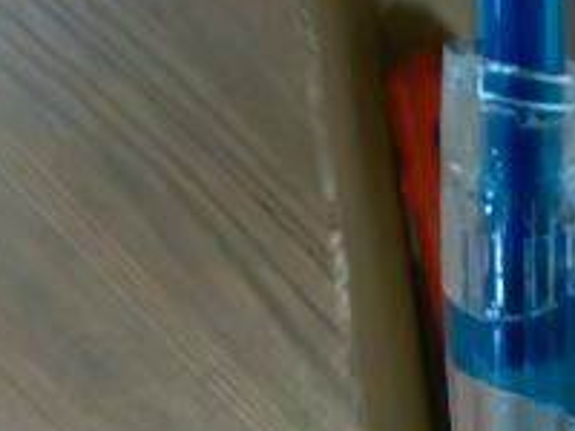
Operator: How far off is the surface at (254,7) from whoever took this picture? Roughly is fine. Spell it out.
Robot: twenty-six centimetres
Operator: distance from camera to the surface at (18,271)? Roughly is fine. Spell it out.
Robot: twenty-nine centimetres
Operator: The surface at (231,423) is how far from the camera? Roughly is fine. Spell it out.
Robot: twenty-eight centimetres
